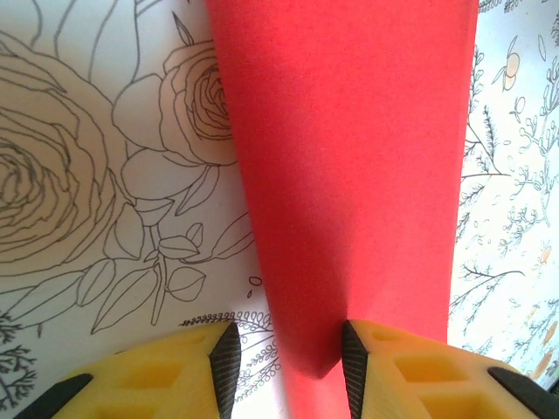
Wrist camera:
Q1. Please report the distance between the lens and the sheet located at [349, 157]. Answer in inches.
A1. Somewhere near 3.3 in.

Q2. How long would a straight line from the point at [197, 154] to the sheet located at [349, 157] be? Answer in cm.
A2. Just about 3.7 cm.

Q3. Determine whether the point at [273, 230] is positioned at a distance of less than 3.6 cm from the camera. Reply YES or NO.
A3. NO.

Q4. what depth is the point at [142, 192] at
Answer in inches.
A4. Depth: 2.7 in.

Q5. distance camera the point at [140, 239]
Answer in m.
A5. Estimated at 0.072 m.

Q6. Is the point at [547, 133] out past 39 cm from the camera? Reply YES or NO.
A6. NO.

